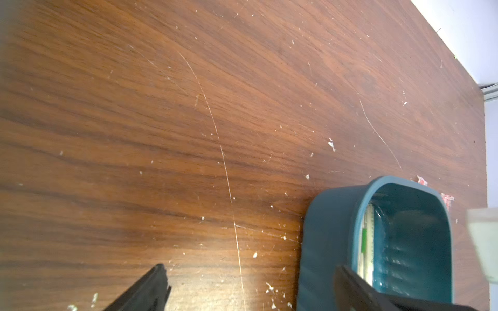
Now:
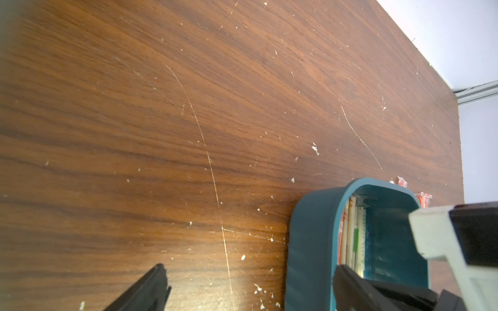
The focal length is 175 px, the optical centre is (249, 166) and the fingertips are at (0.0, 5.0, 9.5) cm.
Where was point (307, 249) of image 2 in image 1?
[323, 249]
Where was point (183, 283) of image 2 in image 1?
[194, 279]
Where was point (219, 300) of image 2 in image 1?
[230, 298]
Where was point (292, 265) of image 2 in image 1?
[305, 265]
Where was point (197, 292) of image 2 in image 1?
[209, 288]
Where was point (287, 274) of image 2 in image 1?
[300, 274]
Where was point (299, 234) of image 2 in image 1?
[314, 234]
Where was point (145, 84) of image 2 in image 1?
[158, 74]
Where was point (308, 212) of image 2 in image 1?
[324, 211]
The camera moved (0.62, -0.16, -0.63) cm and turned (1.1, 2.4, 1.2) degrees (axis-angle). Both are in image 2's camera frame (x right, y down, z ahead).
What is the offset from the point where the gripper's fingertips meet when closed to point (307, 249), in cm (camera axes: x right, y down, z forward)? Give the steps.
Match in image 1: (323, 249)
Lens distortion: small
With the camera's turn undone = (323, 249) rotated by (-1.1, -2.4, -1.2) degrees = (317, 250)
Shift in x = 317 - 307 = 10 px
Pixels from centre = 317 - 249 = 68 px
Depth = (focal length × move right - pixels from centre × move ahead) / shift = (175 × 0.62 - 68 × (-0.63)) / 10 = (108.5 - (-42.84)) / 10 = 151.34 / 10 = 15.1 cm
Right of the camera ≈ 5.0 cm
Down from the camera ≈ 6.7 cm
Offset = (right, down, depth) - fingertips = (5.0, 6.7, 15.1) - (0.0, 5.0, 9.5) = (5.0, 1.7, 5.6) cm
Between the fingers? no
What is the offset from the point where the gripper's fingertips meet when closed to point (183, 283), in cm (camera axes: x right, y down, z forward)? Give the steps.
Match in image 1: (194, 279)
Lens distortion: small
With the camera's turn undone = (194, 279) rotated by (-1.1, -2.4, -1.2) degrees = (188, 287)
Shift in x = 188 - 183 = 5 px, too small to triangulate
Estimated depth ≈ 13.7 cm
Right of the camera ≈ -5.2 cm
Down from the camera ≈ 8.5 cm
Offset = (right, down, depth) - fingertips = (-5.2, 8.5, 13.7) - (0.0, 5.0, 9.5) = (-5.2, 3.5, 4.2) cm
Between the fingers? no
